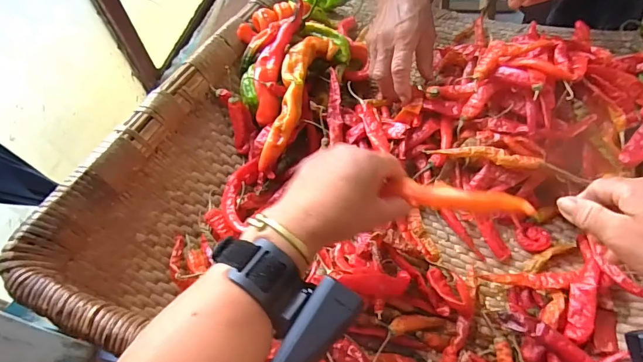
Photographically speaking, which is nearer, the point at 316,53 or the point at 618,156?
the point at 618,156

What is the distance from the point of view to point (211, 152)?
18.73 inches

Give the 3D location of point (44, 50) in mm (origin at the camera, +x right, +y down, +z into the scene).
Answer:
(-529, -249, 781)

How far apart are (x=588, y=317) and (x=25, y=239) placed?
18.62 inches

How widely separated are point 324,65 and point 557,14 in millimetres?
402

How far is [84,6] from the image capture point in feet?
2.77

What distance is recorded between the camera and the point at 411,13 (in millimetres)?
466

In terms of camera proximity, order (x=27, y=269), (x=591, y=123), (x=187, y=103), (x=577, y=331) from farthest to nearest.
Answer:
(x=187, y=103) → (x=591, y=123) → (x=577, y=331) → (x=27, y=269)

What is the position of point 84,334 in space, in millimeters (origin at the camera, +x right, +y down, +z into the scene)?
(-172, 111, 296)

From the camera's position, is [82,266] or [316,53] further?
[316,53]

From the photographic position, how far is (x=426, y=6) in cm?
47.4

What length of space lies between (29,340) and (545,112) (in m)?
0.75

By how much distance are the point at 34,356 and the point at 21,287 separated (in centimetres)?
41.8

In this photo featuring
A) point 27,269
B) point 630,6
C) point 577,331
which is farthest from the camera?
point 630,6

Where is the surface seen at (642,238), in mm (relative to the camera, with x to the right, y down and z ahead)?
(206, 37, 263)

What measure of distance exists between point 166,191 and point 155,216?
0.03m

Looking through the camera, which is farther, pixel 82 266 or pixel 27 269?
pixel 82 266

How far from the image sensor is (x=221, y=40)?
51.5 cm

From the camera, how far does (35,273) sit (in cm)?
31.6

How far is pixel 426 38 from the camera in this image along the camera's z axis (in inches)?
19.14

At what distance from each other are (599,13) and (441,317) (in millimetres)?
516

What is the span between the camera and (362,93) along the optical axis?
1.792ft

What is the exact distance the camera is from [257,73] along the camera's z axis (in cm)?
48.2
